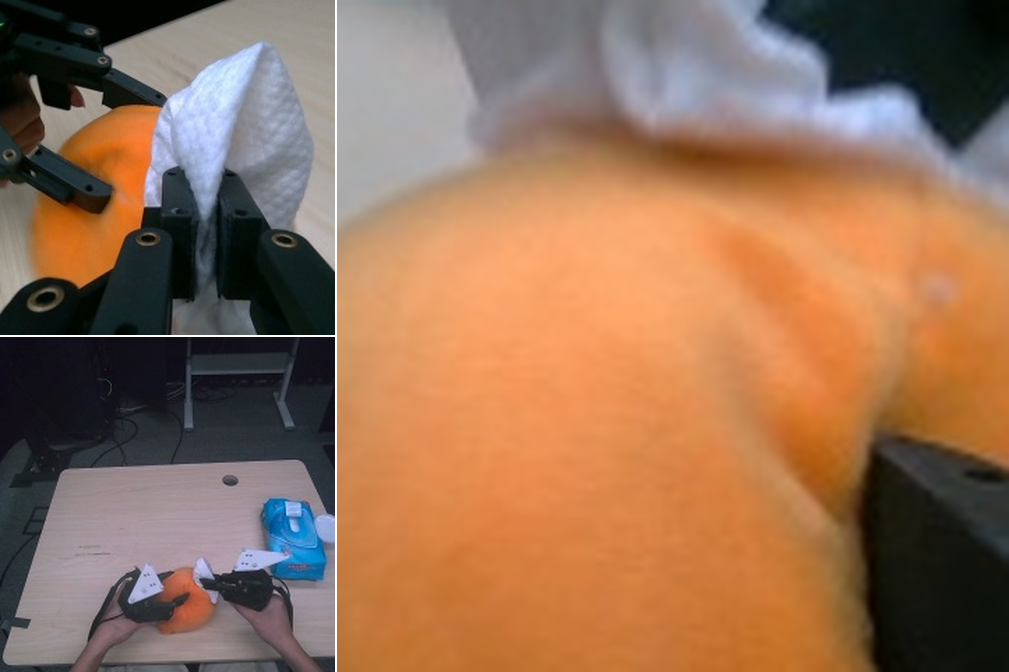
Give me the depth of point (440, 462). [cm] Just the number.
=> 8.7
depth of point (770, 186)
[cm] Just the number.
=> 11.8
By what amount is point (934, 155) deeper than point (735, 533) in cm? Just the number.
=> 3.2
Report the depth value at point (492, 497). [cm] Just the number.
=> 8.6
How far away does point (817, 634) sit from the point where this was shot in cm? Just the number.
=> 8.9
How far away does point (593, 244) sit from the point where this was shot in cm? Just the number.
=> 11.3
